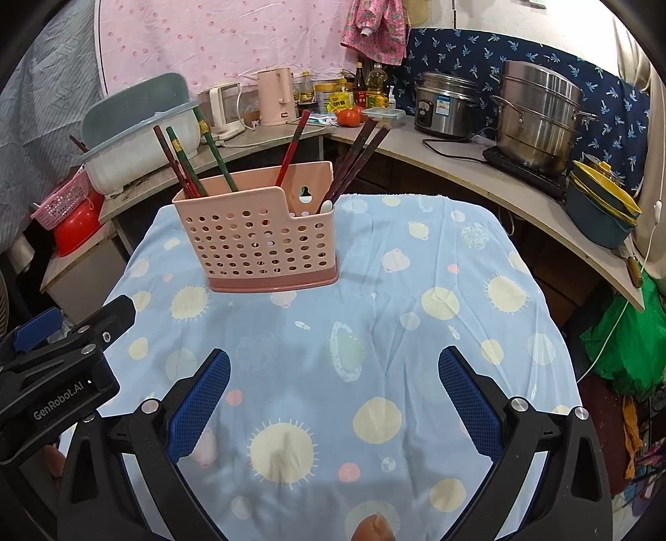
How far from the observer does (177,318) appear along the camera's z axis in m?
0.306

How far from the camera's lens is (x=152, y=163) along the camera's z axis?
0.571 metres

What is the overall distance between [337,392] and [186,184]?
30.1cm

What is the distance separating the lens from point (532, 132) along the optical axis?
1.502 ft

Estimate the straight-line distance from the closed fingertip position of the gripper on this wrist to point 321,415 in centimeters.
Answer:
13.4

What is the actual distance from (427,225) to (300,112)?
90.4 cm

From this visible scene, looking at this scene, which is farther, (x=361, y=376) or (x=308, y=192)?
(x=308, y=192)

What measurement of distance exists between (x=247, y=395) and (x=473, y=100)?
107.4 cm

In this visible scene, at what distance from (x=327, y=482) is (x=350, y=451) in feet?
0.121

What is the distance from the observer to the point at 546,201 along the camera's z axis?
49.8cm

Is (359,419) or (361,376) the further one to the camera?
(361,376)

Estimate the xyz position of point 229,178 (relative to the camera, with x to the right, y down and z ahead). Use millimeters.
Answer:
(-131, -126, 284)

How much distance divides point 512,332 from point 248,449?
0.327 metres

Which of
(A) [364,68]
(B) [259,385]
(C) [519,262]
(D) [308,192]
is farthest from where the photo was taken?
(A) [364,68]

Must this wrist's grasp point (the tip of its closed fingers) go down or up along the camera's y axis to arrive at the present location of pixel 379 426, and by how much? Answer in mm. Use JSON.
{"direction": "down", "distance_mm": 101}

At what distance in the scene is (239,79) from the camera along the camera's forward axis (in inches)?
30.05

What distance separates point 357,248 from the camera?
15.31 inches

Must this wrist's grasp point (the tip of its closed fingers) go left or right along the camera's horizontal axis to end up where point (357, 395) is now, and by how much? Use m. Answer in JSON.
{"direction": "right", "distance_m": 0.021}

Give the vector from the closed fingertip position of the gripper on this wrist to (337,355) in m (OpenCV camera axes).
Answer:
(0.002, 0.044, 0.141)

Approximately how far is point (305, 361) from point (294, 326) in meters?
0.050

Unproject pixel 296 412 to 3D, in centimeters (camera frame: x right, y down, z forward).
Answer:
(-3.8, 12.9, 22.7)

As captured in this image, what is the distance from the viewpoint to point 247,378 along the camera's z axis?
0.252m

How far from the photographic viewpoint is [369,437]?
8.14 inches

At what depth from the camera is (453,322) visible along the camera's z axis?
0.286m

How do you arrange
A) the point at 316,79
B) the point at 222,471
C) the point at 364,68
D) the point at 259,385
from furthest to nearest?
the point at 316,79
the point at 364,68
the point at 259,385
the point at 222,471

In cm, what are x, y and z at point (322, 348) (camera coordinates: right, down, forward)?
(-1.4, 7.5, 27.7)
